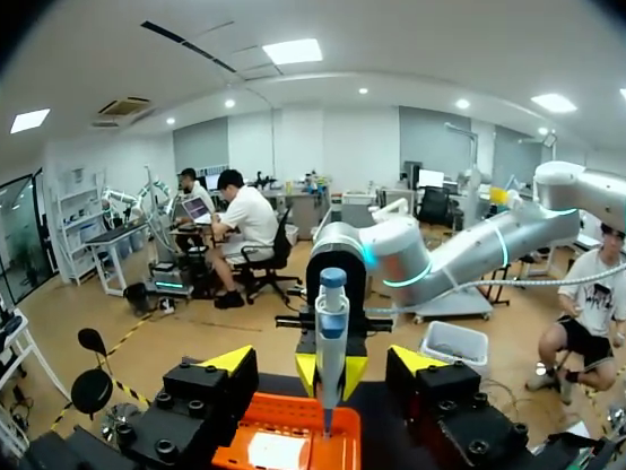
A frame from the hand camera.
the pipette at (332, 334) distance from viewpoint: 0.16 metres.
measured depth of the spot at pixel (331, 344): 0.16 metres.
farther item, the spot at pixel (192, 139) vs the spot at pixel (130, 296): The spot at pixel (192, 139).
the spot at pixel (264, 280)-the spot at pixel (233, 151) closer to camera: The spot at pixel (264, 280).
the spot at pixel (164, 303) camera distance: 2.01 metres.
the spot at pixel (313, 166) observed depth: 4.62 metres.
